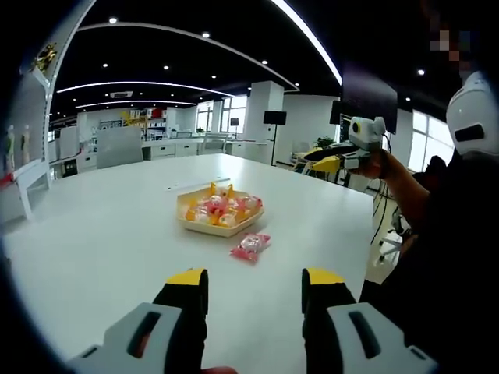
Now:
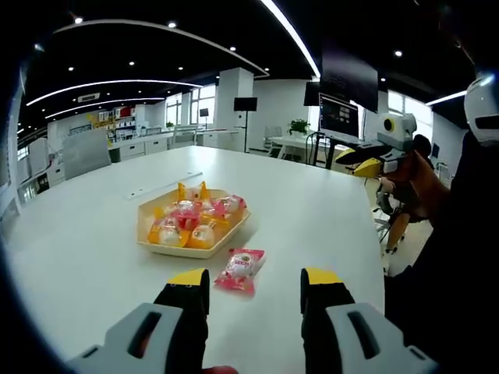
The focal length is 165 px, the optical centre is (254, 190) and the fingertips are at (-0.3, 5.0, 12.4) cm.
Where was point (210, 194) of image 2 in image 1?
[235, 194]
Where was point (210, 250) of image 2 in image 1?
[231, 228]
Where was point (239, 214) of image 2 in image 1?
[256, 210]
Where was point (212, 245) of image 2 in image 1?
[233, 225]
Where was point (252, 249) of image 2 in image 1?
[261, 234]
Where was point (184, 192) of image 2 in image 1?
[214, 190]
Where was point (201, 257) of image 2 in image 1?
[223, 235]
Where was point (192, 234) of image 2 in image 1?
[219, 219]
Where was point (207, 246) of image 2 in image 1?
[229, 228]
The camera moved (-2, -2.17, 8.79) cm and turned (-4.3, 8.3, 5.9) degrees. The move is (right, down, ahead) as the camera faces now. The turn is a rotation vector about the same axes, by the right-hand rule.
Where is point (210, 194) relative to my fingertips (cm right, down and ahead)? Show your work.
Same point in image 1: (235, 194)
Lens distortion: small
With the camera's turn undone = (235, 194) rotated by (4.3, -8.3, -5.9) degrees = (210, 185)
Shift in y = 185 - 194 = -9 px, too small to triangulate
Depth ~ 35.9 cm
Right of the camera ~ -9.9 cm
Down from the camera ~ 0.9 cm
From the fingertips = (right, down, depth) - fingertips = (-9.9, 0.9, 35.9) - (-0.3, 5.0, 12.4) = (-9.6, -4.1, 23.5) cm
Between the fingers? no
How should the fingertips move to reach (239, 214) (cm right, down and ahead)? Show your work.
Same point in image 1: (256, 210)
Lens distortion: small
With the camera's turn undone = (256, 210) rotated by (4.3, -8.3, -5.9) degrees = (233, 199)
Shift in y = 199 - 214 = -15 px
Pixels from centre = 199 - 190 = 9 px
Depth = (focal length * move down - pixels from centre * move ahead) / shift = (165 * (-2.17) - 9 * 8.79) / (-15) = (-358.05 - 79.11) / (-15) = -437.16 / (-15) = 29.1 cm
Right of the camera = (x - centre x) * depth / focal length = (239 - 254) * 29.1 / 165 = -2.6 cm
Down from the camera = (y - centre y) * depth / focal length = (214 - 190) * 29.1 / 165 = 4.2 cm
From the fingertips = (right, down, depth) - fingertips = (-2.6, 4.2, 29.1) - (-0.3, 5.0, 12.4) = (-2.3, -0.8, 16.7) cm
Between the fingers? no
